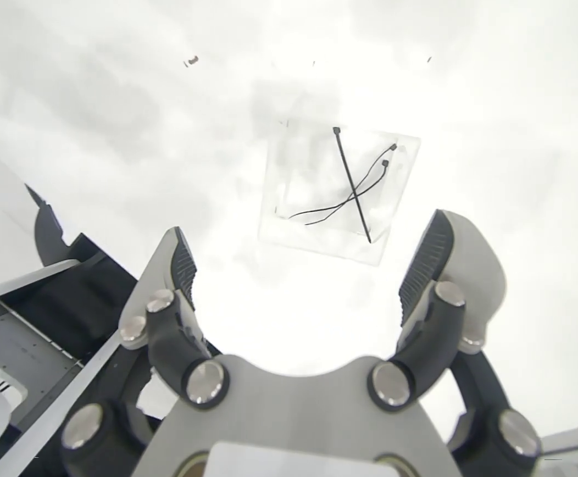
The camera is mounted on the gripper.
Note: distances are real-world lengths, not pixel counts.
Please compute the straight-line distance between the spot at pixel (541,242) and the spot at pixel (531,339).
Roughly 0.106 metres
From where the camera stands, is the spot at pixel (251,132) or the spot at pixel (367,7) closer?
The spot at pixel (367,7)
Depth ordering question: the spot at pixel (557,295) in front of the spot at pixel (567,466) relative to the camera?
Yes
What's the depth to the spot at pixel (250,314)?
Roughly 0.285 metres
Work out how far the spot at pixel (541,242) is from the camera's viewpoint.
Roughly 0.189 metres
How much distance lies between the spot at pixel (367,7) and the spot at pixel (557,295), point to point?
Roughly 0.280 metres
